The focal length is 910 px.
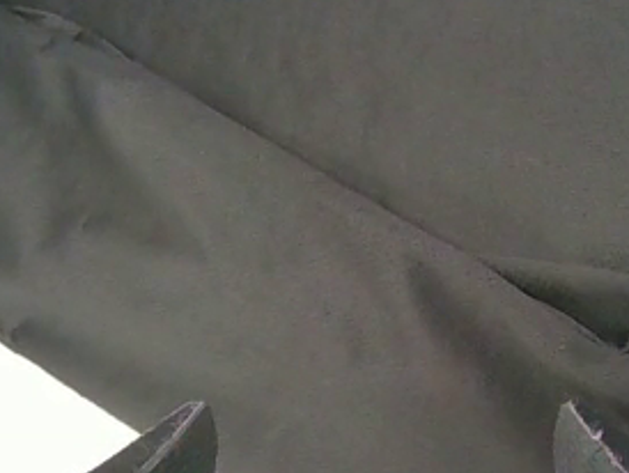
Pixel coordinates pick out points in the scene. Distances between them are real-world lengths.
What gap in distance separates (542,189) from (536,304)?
0.028 m

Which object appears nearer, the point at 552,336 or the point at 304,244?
the point at 552,336

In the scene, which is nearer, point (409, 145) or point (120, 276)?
point (409, 145)

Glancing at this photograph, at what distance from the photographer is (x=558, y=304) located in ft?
0.711

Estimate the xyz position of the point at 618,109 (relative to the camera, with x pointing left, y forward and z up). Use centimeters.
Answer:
(-7.2, 21.1, 3.0)

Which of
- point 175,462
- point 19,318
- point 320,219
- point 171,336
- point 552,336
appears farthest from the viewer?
point 19,318

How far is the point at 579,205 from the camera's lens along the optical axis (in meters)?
0.215

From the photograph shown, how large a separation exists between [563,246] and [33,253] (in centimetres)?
16.1

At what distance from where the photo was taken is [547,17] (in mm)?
218

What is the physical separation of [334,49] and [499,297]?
0.078 meters

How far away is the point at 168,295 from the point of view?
26.4cm

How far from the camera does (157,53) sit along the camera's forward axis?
266 millimetres

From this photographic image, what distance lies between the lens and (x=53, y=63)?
0.281 meters

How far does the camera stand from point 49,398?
11.23 inches

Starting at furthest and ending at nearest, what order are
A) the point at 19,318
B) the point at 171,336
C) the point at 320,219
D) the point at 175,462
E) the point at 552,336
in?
1. the point at 19,318
2. the point at 171,336
3. the point at 320,219
4. the point at 552,336
5. the point at 175,462

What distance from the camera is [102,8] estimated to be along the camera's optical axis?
0.274 metres

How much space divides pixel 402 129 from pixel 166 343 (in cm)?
9.3

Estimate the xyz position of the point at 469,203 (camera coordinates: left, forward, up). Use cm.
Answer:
(-3.9, 22.7, 0.8)

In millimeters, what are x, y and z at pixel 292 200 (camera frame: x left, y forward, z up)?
(6, 247, 9)

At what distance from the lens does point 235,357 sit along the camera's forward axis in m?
0.256

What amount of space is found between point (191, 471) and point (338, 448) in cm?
11.7

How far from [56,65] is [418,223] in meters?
0.124
